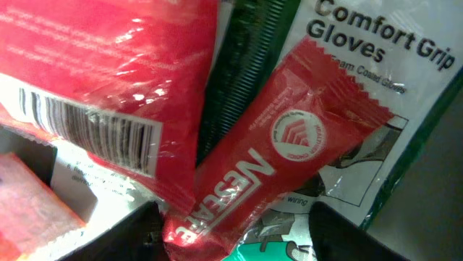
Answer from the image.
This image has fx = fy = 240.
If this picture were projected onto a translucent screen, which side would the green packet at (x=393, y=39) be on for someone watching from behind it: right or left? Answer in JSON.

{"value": "left"}

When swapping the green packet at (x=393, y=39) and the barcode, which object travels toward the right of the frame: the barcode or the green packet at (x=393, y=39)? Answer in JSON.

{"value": "the barcode"}

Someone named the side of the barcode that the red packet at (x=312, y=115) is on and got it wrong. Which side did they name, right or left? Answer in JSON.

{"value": "left"}

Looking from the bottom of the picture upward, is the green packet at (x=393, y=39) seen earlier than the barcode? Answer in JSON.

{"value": "no"}

